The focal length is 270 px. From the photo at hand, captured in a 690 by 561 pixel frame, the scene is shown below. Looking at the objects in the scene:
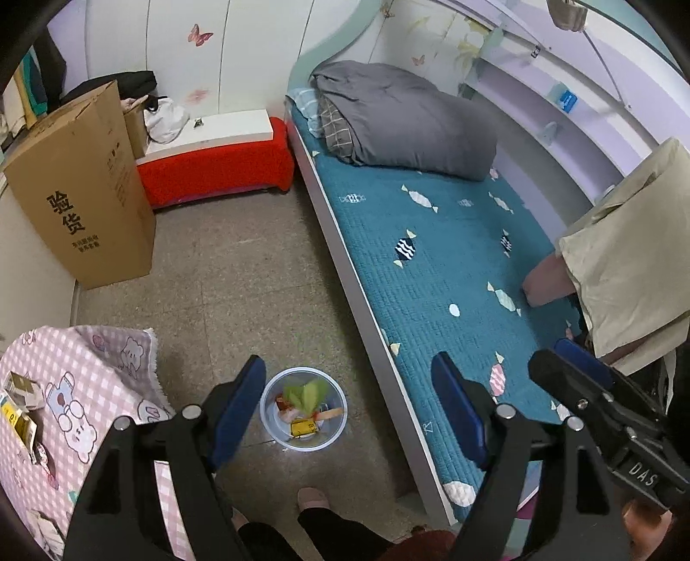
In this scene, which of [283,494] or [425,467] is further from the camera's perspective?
[283,494]

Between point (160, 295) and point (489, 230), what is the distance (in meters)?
1.464

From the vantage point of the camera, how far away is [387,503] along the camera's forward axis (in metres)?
0.773

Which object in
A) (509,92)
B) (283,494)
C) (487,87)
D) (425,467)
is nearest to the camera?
(425,467)

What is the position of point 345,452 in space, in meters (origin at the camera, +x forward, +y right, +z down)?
(0.854, -0.007, 0.608)

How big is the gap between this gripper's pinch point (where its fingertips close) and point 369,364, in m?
0.966

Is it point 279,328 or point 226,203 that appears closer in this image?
point 279,328

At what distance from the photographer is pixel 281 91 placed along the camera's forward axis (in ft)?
3.691

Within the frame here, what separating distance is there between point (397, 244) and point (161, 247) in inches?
43.66

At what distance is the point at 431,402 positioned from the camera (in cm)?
59.2

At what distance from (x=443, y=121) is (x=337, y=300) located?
91.7 cm

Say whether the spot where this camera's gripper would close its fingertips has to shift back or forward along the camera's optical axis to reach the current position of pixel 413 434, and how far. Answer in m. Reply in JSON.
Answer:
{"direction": "forward", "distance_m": 0.463}

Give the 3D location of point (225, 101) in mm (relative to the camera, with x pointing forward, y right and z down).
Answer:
(1046, -649, -998)

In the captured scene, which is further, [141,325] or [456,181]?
[456,181]

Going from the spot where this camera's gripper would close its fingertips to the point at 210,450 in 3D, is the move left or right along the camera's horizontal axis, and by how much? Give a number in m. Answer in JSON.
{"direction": "left", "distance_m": 0.040}

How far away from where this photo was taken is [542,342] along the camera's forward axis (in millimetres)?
777

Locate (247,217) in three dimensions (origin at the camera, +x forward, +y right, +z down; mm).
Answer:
(1269, -513, -366)

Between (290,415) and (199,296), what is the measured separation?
0.621m

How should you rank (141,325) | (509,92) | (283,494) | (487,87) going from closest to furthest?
(283,494) → (141,325) → (509,92) → (487,87)

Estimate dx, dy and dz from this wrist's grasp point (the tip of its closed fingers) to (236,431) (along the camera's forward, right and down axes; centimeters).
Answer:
(-5.2, -3.9, 1.6)

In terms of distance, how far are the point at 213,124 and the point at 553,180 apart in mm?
1822

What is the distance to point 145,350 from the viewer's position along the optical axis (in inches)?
18.24

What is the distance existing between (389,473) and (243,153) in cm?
150.3

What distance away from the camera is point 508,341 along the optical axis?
0.740 m

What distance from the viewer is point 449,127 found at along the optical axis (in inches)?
35.92

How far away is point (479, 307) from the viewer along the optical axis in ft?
2.565

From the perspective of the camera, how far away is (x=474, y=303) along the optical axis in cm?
78.2
